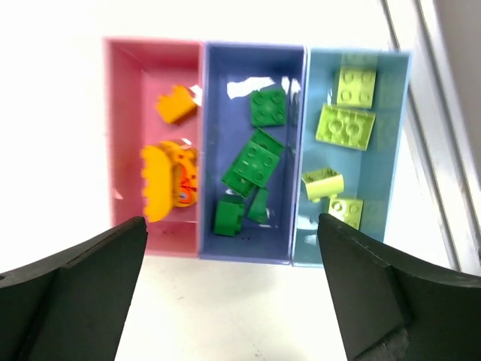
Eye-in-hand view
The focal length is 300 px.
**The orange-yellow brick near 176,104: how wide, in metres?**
Approximately 0.035 metres

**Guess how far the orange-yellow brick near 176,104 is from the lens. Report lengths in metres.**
Approximately 0.258 metres

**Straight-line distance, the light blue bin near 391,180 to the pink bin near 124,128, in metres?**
Approximately 0.220 metres

